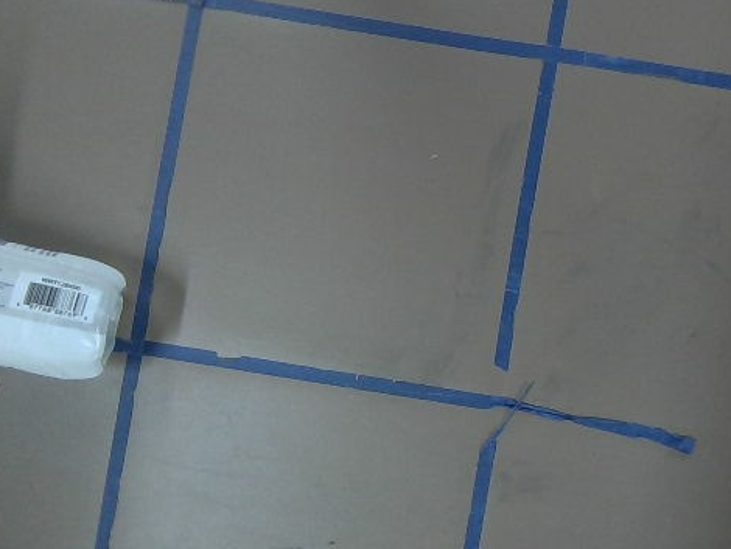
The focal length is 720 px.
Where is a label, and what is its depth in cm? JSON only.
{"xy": [38, 293], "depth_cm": 42.0}
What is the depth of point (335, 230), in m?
0.49
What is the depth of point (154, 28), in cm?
48.8
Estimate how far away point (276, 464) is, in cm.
48.6
